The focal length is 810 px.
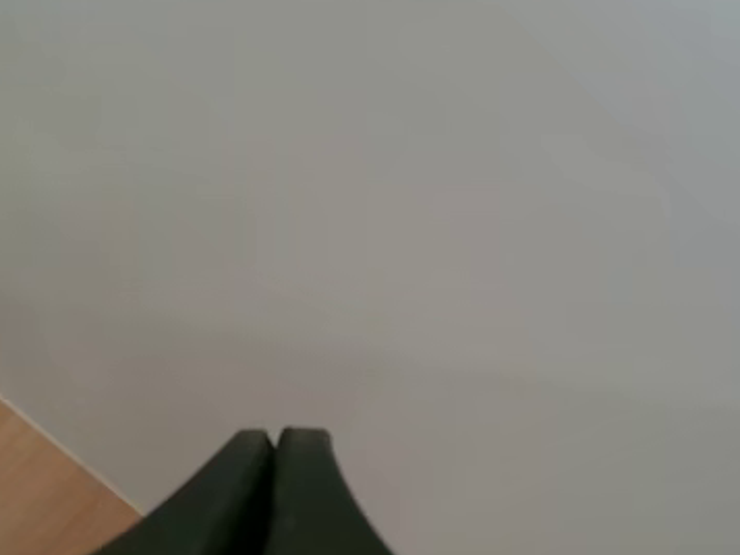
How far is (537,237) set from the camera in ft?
1.10

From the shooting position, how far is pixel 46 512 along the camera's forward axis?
1.812 ft

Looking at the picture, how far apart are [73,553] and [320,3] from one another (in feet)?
1.35

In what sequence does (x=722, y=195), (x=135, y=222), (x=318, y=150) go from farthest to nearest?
(x=135, y=222) → (x=318, y=150) → (x=722, y=195)

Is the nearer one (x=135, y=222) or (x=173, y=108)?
(x=173, y=108)

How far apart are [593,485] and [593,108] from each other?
0.629ft

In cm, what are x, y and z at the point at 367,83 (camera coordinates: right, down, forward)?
(-0.1, -8.0, 33.0)

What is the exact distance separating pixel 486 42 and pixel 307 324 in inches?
7.07

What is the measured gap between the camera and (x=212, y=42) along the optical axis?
13.84 inches

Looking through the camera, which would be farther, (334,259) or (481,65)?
(334,259)

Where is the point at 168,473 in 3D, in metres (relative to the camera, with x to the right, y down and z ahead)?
(-0.134, 0.131, 0.542)

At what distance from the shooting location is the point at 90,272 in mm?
473

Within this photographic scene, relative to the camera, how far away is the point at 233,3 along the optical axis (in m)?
0.34

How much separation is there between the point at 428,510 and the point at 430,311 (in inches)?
5.29

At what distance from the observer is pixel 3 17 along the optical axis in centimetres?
39.8

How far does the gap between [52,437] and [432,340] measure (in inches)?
13.25

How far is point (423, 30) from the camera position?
0.31 m

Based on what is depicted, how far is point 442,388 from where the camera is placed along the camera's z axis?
401mm

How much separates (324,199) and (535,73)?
0.387 ft

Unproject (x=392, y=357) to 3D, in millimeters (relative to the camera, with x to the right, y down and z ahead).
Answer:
(11, 40, 404)

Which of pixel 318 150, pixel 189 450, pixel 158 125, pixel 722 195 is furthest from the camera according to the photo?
pixel 189 450

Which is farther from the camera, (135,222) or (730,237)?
(135,222)

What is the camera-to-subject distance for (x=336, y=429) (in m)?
0.45
